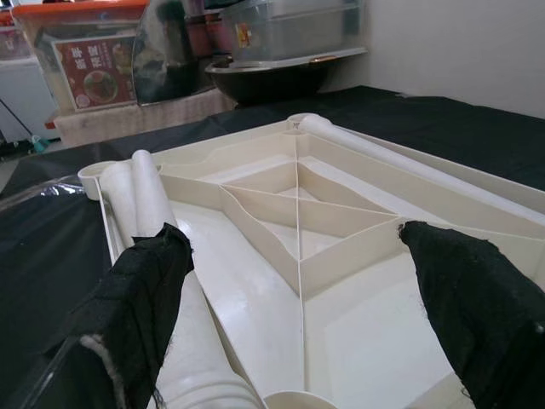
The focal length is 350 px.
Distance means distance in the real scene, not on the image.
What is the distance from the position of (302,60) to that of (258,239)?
0.61m

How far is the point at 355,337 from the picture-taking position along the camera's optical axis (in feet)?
0.72

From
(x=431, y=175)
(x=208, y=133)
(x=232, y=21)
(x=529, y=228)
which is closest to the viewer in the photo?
(x=529, y=228)

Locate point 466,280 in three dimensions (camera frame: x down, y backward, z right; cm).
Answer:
(1.6, -7.5, 4.2)

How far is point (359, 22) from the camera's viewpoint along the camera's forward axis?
0.85 meters

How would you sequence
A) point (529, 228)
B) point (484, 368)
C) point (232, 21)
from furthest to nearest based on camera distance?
point (232, 21)
point (529, 228)
point (484, 368)

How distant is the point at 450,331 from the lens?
8.0cm

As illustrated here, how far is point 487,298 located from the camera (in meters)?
0.07

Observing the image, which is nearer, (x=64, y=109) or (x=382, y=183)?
(x=382, y=183)

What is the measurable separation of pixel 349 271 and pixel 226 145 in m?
0.31

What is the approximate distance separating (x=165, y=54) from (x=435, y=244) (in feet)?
3.72

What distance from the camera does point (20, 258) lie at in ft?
1.14

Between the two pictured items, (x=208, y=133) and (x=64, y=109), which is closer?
(x=208, y=133)

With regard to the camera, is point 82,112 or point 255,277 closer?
point 255,277

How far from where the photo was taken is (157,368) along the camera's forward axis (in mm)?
80

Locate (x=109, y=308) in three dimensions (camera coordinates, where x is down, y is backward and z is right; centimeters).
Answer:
(1.9, -6.2, -3.0)

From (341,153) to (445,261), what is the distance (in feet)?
1.24

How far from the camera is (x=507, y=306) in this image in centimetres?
6.4

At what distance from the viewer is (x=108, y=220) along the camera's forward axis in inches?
13.55

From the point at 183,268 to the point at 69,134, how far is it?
1.08m

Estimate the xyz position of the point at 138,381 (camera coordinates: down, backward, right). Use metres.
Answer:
(0.036, -0.071, -0.028)

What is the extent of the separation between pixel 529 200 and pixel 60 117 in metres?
1.12

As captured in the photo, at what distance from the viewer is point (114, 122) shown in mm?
1029
